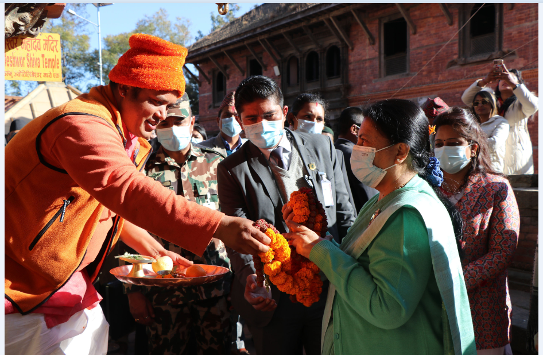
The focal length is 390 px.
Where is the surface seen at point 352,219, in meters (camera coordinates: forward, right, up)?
(2.85, 0.59, -0.30)

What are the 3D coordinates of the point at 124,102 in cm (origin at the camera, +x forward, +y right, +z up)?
(194, -73, 37)

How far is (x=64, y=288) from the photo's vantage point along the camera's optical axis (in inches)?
72.9

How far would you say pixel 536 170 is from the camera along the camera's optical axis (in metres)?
9.91

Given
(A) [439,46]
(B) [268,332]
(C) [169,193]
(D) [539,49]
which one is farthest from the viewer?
(A) [439,46]

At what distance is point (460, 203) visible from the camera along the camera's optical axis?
293cm

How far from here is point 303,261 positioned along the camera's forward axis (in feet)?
6.77

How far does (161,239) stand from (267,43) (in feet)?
54.0

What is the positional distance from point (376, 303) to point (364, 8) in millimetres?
15127

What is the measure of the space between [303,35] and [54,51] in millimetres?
13980

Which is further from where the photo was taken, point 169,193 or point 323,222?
point 323,222

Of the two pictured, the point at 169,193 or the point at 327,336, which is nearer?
the point at 169,193

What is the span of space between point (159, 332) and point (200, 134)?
5.08m

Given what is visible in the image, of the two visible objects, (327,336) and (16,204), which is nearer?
(16,204)

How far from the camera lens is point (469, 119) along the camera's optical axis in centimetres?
317

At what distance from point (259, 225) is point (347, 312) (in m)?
0.59

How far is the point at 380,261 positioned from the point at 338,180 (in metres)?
1.23

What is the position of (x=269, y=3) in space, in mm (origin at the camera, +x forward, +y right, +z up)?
(19703, -101, 8711)

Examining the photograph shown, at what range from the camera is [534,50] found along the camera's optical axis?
11.0 metres

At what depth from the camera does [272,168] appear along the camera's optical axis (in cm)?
275

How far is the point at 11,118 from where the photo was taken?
39.0ft

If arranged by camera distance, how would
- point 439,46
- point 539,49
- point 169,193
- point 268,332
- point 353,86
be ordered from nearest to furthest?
point 169,193, point 539,49, point 268,332, point 439,46, point 353,86

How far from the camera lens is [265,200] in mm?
2607
